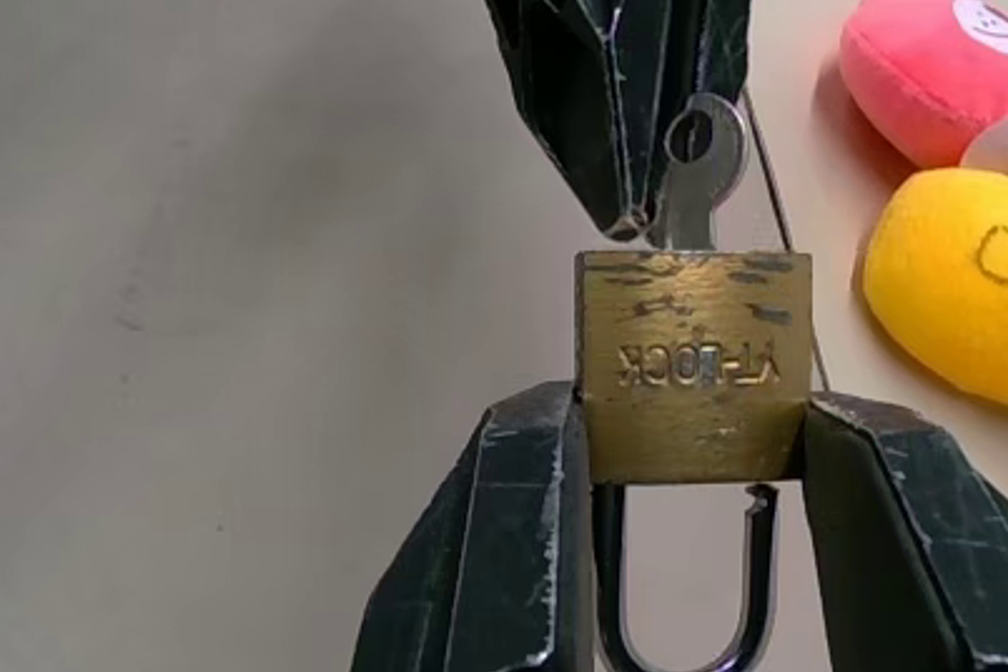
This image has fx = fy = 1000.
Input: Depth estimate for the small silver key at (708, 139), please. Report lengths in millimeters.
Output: 118 mm.
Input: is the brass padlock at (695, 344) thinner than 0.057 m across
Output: Yes.
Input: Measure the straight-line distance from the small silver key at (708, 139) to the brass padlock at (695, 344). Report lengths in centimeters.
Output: 2.6 cm.
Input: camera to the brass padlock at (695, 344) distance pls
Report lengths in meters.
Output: 0.110 m.
